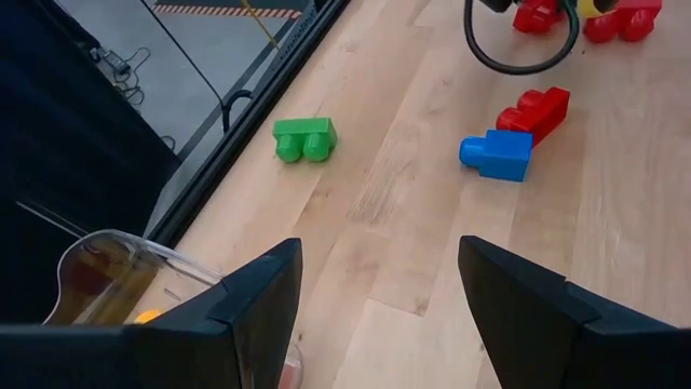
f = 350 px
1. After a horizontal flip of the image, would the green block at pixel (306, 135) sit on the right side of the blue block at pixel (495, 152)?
yes
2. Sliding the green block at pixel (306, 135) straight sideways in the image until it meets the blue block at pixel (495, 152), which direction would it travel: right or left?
right
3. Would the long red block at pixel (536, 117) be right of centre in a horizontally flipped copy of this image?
no
